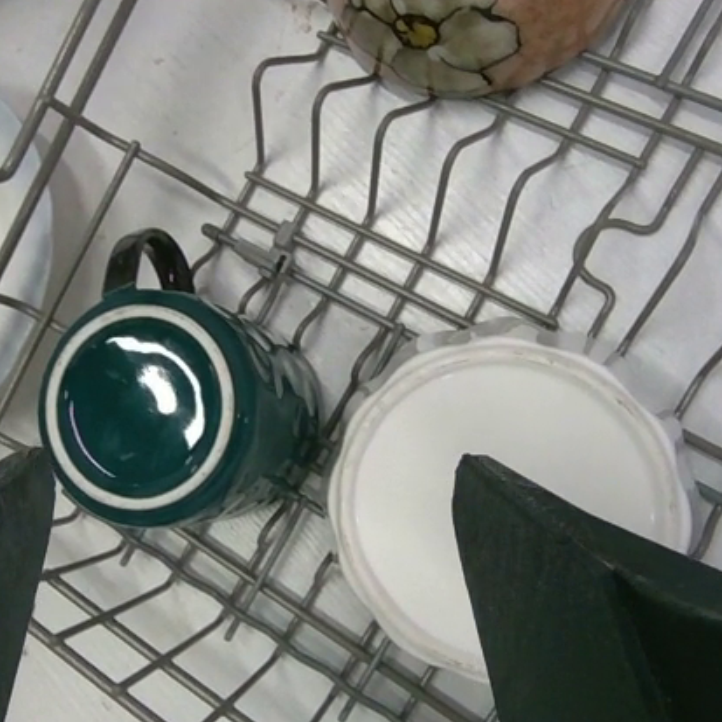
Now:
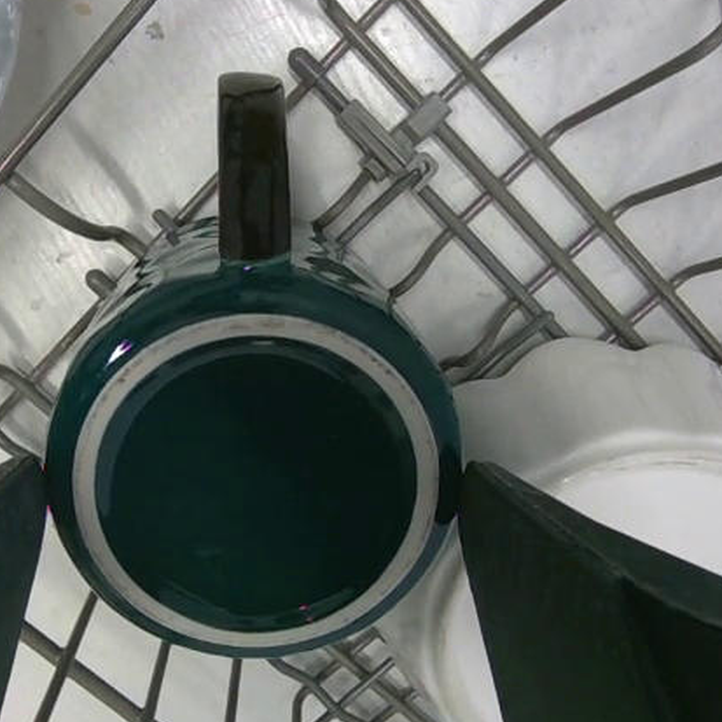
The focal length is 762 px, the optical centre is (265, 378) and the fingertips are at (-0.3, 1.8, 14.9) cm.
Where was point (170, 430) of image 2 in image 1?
[87, 372]
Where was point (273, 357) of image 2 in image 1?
[141, 326]
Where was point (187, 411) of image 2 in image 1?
[102, 362]
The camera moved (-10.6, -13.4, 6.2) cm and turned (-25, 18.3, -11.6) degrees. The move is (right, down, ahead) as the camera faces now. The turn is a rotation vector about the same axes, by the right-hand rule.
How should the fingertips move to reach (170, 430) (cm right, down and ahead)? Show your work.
In image 1: (87, 372)
Lens distortion: small
With the camera's turn undone = (87, 372) rotated by (25, -18.3, 11.6) degrees = (-202, -94)
Shift in y = -94 - 430 = -524 px
Pixels from centre = -94 - 378 = -472 px
Depth = (focal length * move down - pixels from centre * move ahead) / shift = (762 * (-13.4) - (-472) * 6.2) / (-524) = (-10210.8 - (-2926.4)) / (-524) = -7284.4 / (-524) = 13.9 cm
Right of the camera = (x - centre x) * depth / focal length = (170 - 265) * 13.9 / 762 = -1.7 cm
Down from the camera = (y - centre y) * depth / focal length = (430 - 378) * 13.9 / 762 = 0.9 cm
From the fingertips = (right, down, depth) - fingertips = (-1.7, 0.9, 13.9) - (-0.3, 1.8, 14.9) = (-1.4, -0.9, -1.0) cm
Between the fingers? maybe
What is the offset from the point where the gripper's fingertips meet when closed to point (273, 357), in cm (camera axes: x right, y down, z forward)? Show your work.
In image 1: (141, 326)
Lens distortion: small
With the camera's turn undone = (141, 326) rotated by (25, -18.3, 11.6) degrees = (-121, -137)
Shift in y = -137 - 357 = -494 px
Pixels from centre = -137 - 378 = -515 px
Depth = (focal length * move down - pixels from centre * move ahead) / shift = (762 * (-13.4) - (-515) * 6.2) / (-494) = (-10210.8 - (-3193)) / (-494) = -7017.8 / (-494) = 14.2 cm
Right of the camera = (x - centre x) * depth / focal length = (273 - 265) * 14.2 / 762 = 0.1 cm
Down from the camera = (y - centre y) * depth / focal length = (357 - 378) * 14.2 / 762 = -0.4 cm
From the fingertips = (right, down, depth) - fingertips = (0.1, -0.4, 14.2) - (-0.3, 1.8, 14.9) = (0.4, -2.2, -0.7) cm
Between the fingers? no
